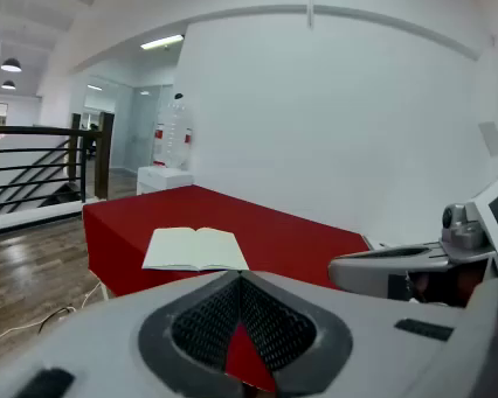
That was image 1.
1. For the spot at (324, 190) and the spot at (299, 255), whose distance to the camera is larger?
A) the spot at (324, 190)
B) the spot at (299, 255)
A
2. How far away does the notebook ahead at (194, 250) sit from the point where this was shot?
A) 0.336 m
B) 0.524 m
B
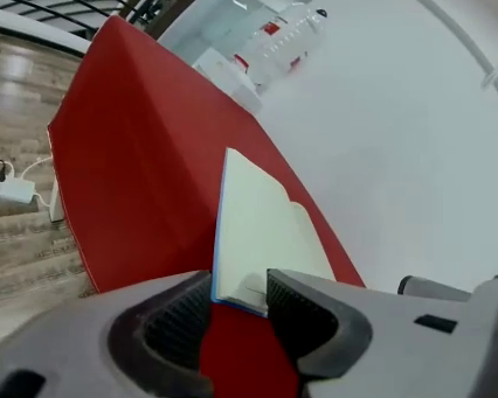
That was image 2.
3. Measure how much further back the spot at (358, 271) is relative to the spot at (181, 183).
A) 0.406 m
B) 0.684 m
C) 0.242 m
B
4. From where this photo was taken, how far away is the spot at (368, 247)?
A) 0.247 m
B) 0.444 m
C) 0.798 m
C
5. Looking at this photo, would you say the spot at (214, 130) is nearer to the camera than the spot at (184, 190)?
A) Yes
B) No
B
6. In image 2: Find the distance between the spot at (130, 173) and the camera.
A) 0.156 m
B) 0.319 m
A
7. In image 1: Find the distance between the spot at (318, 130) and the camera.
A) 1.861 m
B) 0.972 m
B
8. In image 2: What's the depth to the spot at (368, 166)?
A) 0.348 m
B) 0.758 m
B
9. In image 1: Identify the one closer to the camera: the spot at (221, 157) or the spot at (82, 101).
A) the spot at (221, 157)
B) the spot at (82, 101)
A
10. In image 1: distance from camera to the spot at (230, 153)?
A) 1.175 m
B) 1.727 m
A
